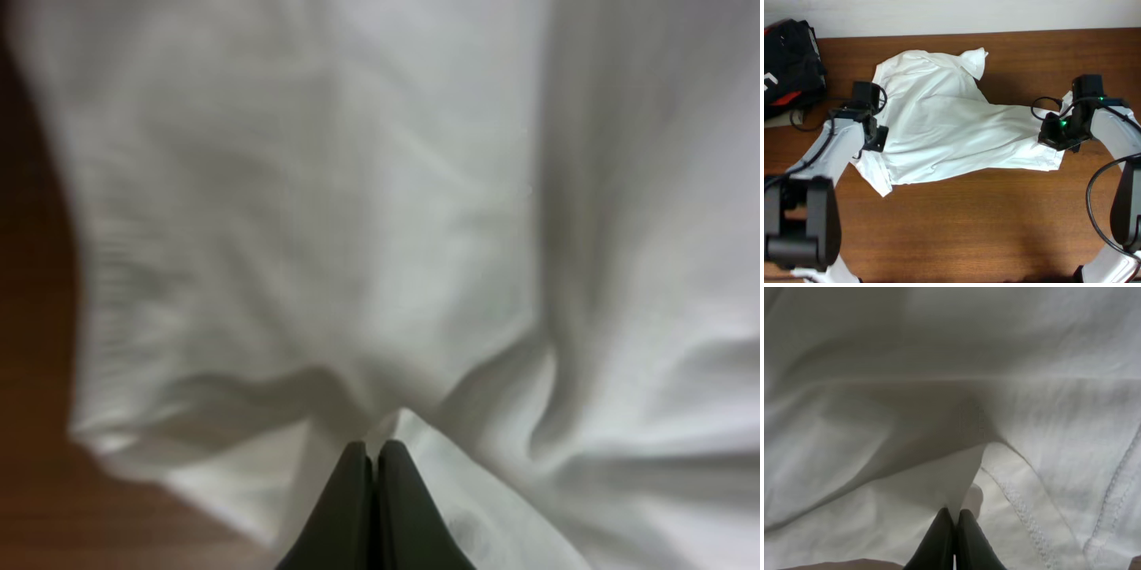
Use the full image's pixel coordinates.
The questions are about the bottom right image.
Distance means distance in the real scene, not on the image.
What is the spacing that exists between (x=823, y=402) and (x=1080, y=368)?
12.2cm

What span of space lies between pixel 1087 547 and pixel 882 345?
0.13m

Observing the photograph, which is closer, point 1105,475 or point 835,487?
point 1105,475

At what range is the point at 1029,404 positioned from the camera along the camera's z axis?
0.10 m

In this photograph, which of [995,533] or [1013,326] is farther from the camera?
[995,533]

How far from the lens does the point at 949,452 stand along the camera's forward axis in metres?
0.12

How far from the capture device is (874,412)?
0.13 meters

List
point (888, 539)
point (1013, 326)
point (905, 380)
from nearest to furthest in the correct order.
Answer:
point (1013, 326), point (905, 380), point (888, 539)

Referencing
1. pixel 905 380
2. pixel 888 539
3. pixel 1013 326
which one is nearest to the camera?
pixel 1013 326

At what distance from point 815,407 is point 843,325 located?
0.05 m

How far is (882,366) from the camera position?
4.63 inches

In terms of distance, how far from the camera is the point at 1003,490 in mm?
118

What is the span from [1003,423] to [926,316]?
0.06m

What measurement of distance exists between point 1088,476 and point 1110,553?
39 mm

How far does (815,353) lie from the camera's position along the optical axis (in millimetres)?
124

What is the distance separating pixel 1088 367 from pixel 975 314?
4.8 cm

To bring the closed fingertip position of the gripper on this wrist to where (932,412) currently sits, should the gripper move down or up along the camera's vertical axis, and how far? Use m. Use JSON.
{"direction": "up", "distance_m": 0.042}

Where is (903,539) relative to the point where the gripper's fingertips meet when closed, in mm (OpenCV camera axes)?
(-28, 29, 50)

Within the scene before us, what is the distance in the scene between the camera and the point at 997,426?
112mm

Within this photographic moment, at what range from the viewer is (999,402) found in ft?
0.36

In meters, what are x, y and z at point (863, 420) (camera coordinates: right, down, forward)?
(-0.045, -0.004, 0.129)

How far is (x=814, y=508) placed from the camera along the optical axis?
162mm

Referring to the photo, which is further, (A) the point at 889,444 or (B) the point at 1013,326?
(A) the point at 889,444

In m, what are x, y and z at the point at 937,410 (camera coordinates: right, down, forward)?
(-0.007, -0.009, 0.118)

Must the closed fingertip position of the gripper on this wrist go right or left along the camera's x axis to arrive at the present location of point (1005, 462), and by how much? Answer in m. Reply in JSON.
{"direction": "right", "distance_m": 0.023}

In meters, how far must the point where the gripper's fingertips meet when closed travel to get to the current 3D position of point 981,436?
0.04

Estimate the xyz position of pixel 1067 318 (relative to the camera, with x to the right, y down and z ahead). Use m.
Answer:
(0.041, -0.039, 0.090)
